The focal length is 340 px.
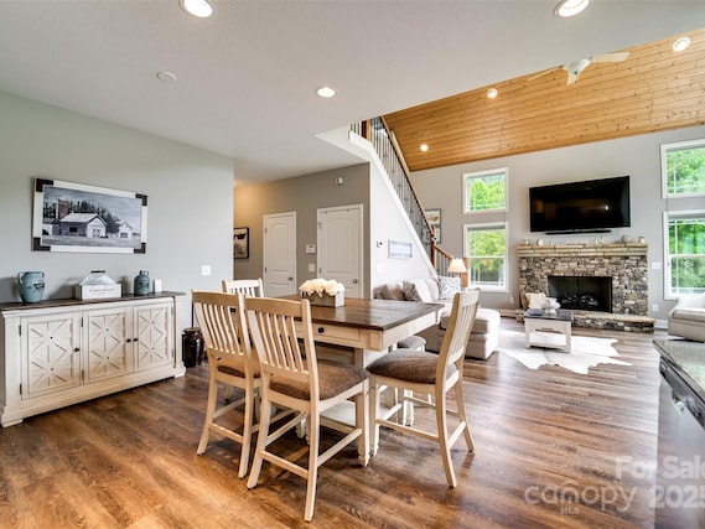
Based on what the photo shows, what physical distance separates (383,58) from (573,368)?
3.82 m

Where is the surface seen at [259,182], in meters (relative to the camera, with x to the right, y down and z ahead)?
(-1.73, -1.52, 6.23)

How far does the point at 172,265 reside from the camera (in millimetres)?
3987

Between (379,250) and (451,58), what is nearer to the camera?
(451,58)

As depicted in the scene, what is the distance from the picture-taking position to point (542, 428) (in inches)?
98.1

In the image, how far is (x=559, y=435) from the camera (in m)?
2.39

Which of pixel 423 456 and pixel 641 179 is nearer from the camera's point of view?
pixel 423 456

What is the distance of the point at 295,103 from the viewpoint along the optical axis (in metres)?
3.15

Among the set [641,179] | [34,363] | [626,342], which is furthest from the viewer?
[641,179]

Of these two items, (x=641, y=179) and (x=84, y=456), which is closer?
(x=84, y=456)

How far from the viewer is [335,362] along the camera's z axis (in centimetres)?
230

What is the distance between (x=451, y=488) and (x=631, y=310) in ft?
21.6

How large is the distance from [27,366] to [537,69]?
4.60 metres

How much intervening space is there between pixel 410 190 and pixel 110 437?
5.87 meters

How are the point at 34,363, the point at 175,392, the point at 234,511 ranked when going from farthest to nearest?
the point at 175,392
the point at 34,363
the point at 234,511

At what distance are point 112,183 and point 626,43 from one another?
180 inches

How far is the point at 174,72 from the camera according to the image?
2.59 meters

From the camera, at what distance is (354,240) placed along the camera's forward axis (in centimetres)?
514

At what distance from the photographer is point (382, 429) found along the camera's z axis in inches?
97.1

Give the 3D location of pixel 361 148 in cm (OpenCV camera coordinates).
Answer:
(12, -171, 493)

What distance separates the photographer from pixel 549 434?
2404 mm

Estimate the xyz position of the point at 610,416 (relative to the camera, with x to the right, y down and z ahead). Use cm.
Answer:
(202, 120, 268)

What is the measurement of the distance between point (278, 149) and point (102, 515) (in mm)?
3907
